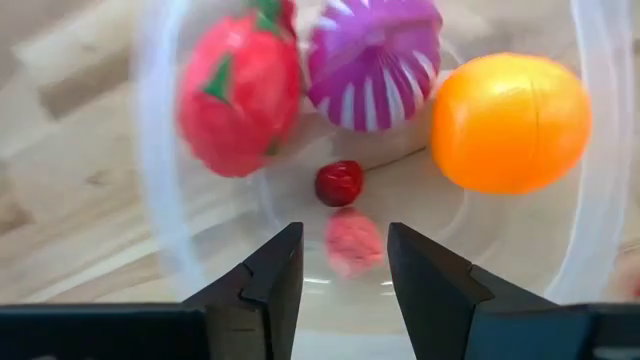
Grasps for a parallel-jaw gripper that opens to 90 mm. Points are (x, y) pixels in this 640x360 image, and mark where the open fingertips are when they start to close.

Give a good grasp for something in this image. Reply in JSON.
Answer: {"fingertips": [[272, 181], [407, 182]]}

